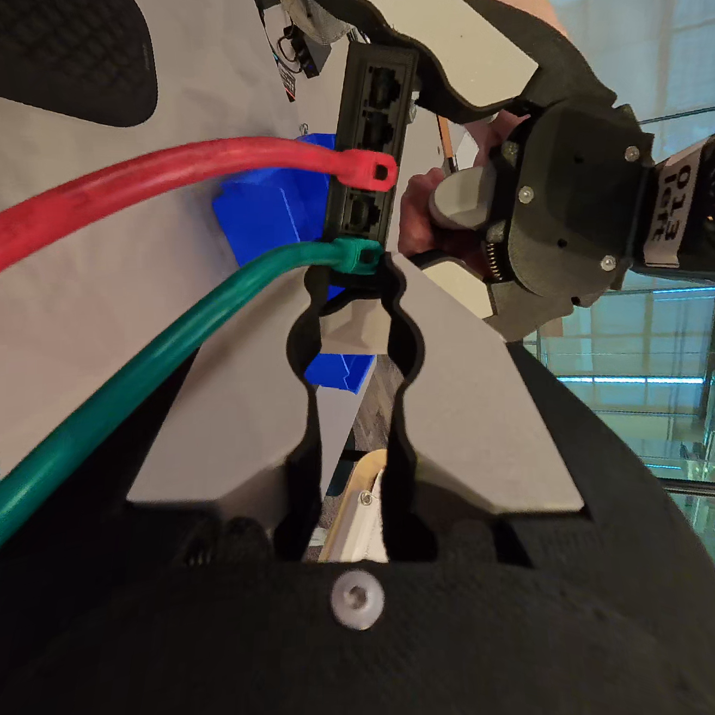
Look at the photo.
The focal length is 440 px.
What distance separates the surface at [172, 83] from the camera?

approximately 412mm

How far away from the viewer does the surface at [41, 638] sit?

approximately 54mm

How far off is the surface at [172, 83] from the white desk seen at [1, 182]?

approximately 210mm

If you measured straight from the surface at [216, 474] to the surface at [77, 50] with a ruler, what would you get?

approximately 399mm

What is the depth value of the white desk seen at [1, 182]?

approximately 288mm

I want to know how far the surface at [464, 159] is from the surface at [110, 387].

approximately 2481mm

Give me the range from the camera to the surface at [600, 163].

approximately 152mm

Distance from camera to the surface at [77, 50] minus distance to the surface at [110, 387]: what is it?

approximately 240mm

